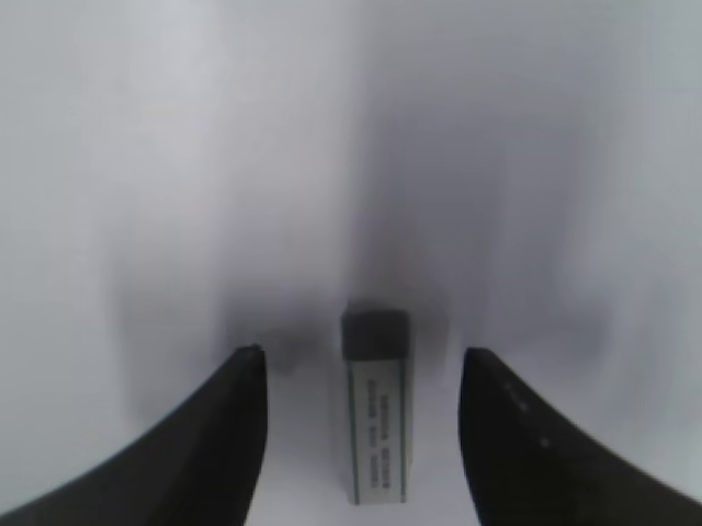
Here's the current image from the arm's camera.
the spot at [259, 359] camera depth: 11.2 cm
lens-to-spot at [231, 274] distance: 12.2 cm
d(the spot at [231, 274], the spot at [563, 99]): 7.9 cm
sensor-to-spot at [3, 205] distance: 11.4 cm
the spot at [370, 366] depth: 12.4 cm
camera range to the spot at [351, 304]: 12.6 cm
